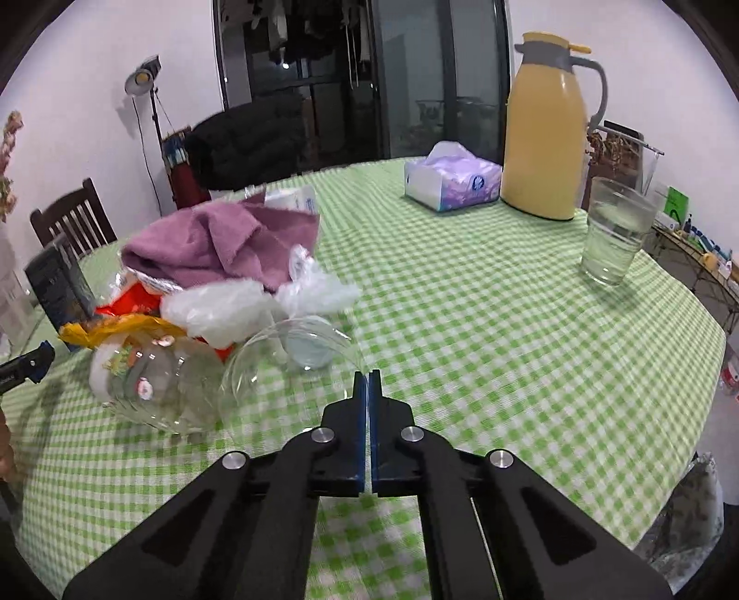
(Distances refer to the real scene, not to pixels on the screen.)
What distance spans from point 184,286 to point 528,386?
0.25 meters

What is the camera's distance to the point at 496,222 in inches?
13.81

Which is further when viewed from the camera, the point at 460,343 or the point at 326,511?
the point at 460,343

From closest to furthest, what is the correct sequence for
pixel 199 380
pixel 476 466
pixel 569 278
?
pixel 476 466, pixel 199 380, pixel 569 278

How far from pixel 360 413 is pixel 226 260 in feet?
0.51

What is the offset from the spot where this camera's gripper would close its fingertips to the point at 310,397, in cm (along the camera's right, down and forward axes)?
(-3.6, 1.9, 3.8)

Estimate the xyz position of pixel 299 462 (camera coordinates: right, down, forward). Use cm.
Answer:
(-1.8, 4.1, 6.5)

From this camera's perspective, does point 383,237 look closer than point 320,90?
Yes

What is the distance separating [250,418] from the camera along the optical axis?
0.512 ft

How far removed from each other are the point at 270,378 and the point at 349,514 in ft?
0.33

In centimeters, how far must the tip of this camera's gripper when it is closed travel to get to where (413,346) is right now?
7.9

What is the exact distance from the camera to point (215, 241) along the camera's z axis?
19.0 centimetres

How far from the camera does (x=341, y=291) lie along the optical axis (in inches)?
8.04

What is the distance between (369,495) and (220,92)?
2.05 meters

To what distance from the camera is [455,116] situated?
1841 mm

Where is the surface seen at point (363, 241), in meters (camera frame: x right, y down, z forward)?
(-0.004, -0.076, 0.325)

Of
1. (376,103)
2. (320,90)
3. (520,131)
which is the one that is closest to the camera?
(520,131)

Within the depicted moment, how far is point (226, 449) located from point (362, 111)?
3.50 m

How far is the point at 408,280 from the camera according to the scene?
0.857 feet

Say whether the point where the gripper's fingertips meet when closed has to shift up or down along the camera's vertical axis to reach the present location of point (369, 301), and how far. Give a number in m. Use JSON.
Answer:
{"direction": "up", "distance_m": 0.041}

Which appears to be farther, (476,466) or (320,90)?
(320,90)

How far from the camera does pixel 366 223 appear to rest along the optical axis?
1.193ft

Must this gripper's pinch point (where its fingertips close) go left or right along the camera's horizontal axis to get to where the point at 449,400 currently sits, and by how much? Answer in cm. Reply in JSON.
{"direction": "right", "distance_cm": 5.0}

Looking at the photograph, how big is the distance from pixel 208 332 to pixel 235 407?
0.06 m

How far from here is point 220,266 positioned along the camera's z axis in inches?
7.68

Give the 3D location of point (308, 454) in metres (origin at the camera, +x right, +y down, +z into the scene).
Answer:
(-0.016, 0.040, 0.069)

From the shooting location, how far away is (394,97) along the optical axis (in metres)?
1.65
